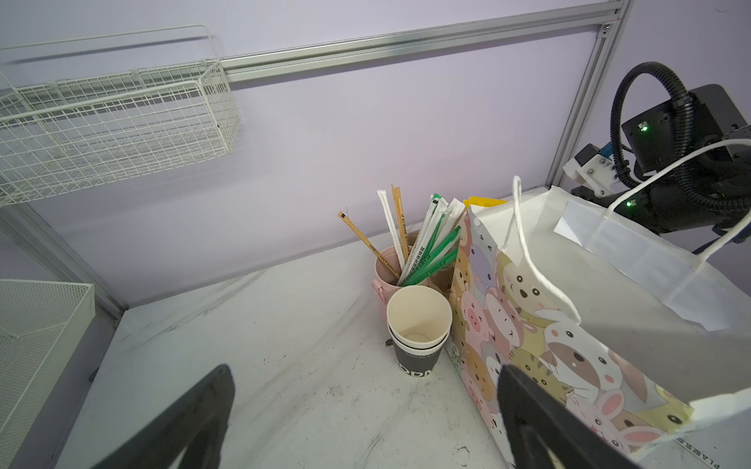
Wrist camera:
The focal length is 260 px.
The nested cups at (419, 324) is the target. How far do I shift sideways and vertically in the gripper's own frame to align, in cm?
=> 8.3 to the right; 22.0 down
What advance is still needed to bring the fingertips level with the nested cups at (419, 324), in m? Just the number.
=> 0.245
